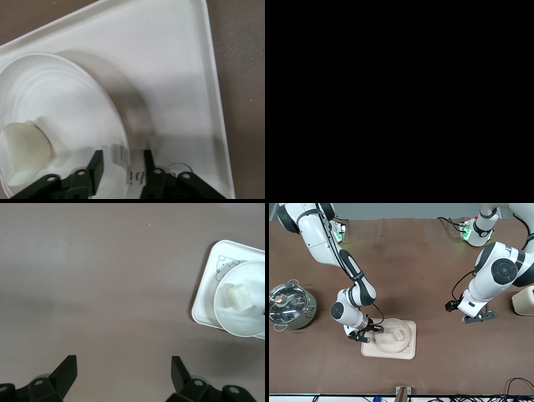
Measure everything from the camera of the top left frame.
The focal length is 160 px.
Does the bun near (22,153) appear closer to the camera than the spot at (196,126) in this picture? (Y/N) N
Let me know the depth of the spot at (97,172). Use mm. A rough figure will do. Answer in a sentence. The camera sees the spot at (97,172) at a depth of 133 mm.
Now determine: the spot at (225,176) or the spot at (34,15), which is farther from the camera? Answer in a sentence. Comparing the spot at (34,15) and the spot at (225,176), the more distant object is the spot at (34,15).
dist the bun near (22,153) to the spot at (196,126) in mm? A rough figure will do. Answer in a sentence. The 3D distance between the bun near (22,153) and the spot at (196,126) comes to 173 mm.
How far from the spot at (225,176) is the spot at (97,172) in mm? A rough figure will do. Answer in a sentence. The spot at (225,176) lies at a distance from the spot at (97,172) of about 109 mm.
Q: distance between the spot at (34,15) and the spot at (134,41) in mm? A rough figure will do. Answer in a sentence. The actual distance between the spot at (34,15) and the spot at (134,41) is close to 130 mm.
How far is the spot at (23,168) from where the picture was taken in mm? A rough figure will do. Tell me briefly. The depth at the spot at (23,168) is 157 mm.
